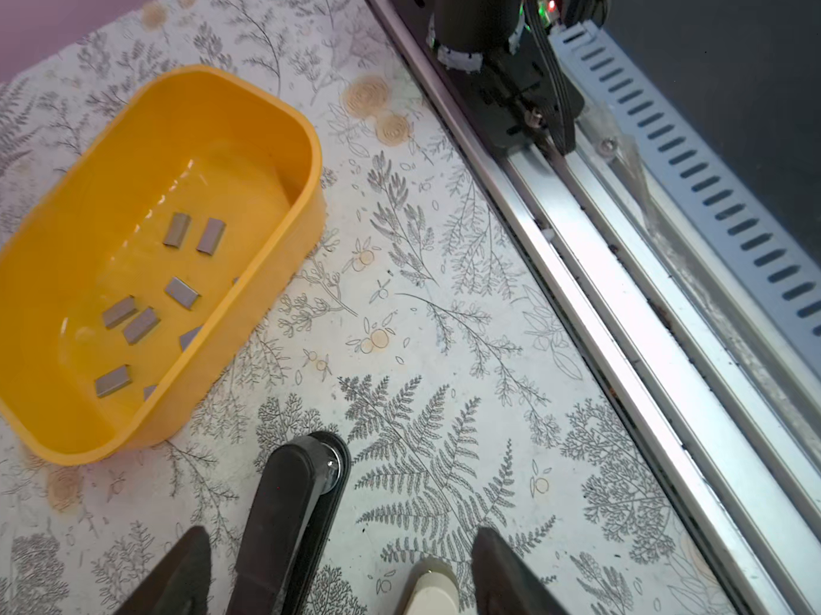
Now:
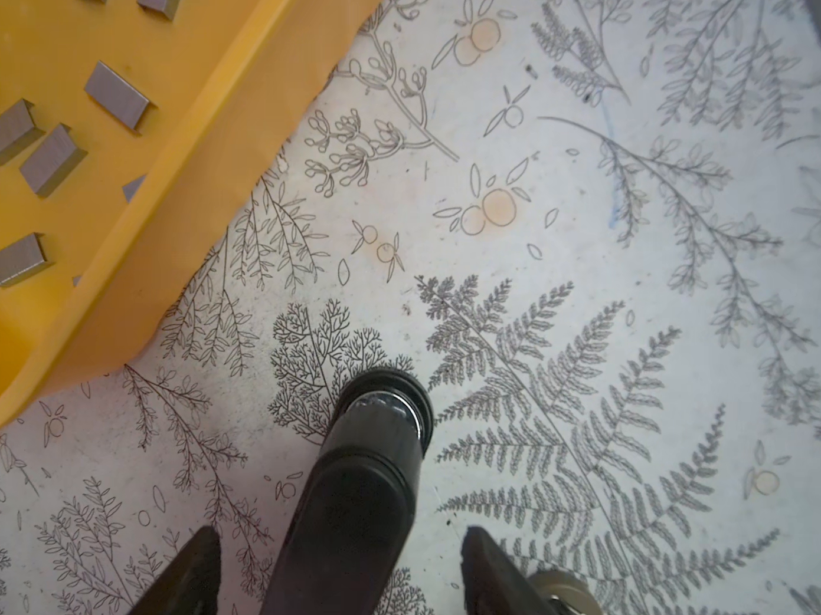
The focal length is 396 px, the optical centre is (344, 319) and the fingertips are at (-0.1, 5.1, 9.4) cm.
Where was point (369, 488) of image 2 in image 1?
[293, 458]
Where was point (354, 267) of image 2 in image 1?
[304, 374]
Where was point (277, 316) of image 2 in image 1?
[260, 405]
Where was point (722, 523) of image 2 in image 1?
[523, 515]
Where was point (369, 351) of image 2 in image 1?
[313, 422]
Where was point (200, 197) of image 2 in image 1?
[224, 338]
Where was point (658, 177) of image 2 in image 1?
[457, 319]
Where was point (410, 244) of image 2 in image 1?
[334, 360]
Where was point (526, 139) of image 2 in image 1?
[390, 304]
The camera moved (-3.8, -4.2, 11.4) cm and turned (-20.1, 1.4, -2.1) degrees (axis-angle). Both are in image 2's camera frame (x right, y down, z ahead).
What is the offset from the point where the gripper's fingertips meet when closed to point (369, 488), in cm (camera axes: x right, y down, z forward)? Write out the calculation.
In image 1: (293, 458)
Lens distortion: small
Corrected for the turn = (293, 458) rotated by (20.1, -1.4, 2.1) degrees = (284, 312)
Shift in y = 312 - 488 = -176 px
Pixels from centre = 312 - 319 = -7 px
Depth = (focal length * move down - pixels from centre * move ahead) / shift = (396 * (-4.2) - (-7) * 11.4) / (-176) = (-1663.2 - (-79.8)) / (-176) = -1583.4 / (-176) = 9.0 cm
Right of the camera ~ 0.6 cm
Down from the camera ~ 3.6 cm
From the fingertips = (right, down, depth) - fingertips = (0.6, 3.6, 9.0) - (-0.1, 5.1, 9.4) = (0.7, -1.5, -0.4) cm
Between the fingers? maybe
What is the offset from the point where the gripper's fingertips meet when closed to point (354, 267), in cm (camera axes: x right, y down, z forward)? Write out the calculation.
In image 1: (304, 374)
Lens distortion: small
Corrected for the turn = (304, 374) rotated by (20.1, -1.4, 2.1) degrees = (294, 232)
Shift in x = 294 - 354 = -60 px
Pixels from centre = 294 - 344 = -50 px
Depth = (focal length * move right - pixels from centre * move ahead) / shift = (396 * (-3.8) - (-50) * 11.4) / (-60) = (-1504.8 - (-570)) / (-60) = -934.8 / (-60) = 15.6 cm
Right of the camera = (x - centre x) * depth / focal length = (354 - 344) * 15.6 / 396 = 0.4 cm
Down from the camera = (y - centre y) * depth / focal length = (267 - 319) * 15.6 / 396 = -2.0 cm
From the fingertips = (right, down, depth) - fingertips = (0.4, -2.0, 15.6) - (-0.1, 5.1, 9.4) = (0.5, -7.1, 6.2) cm
Between the fingers? no
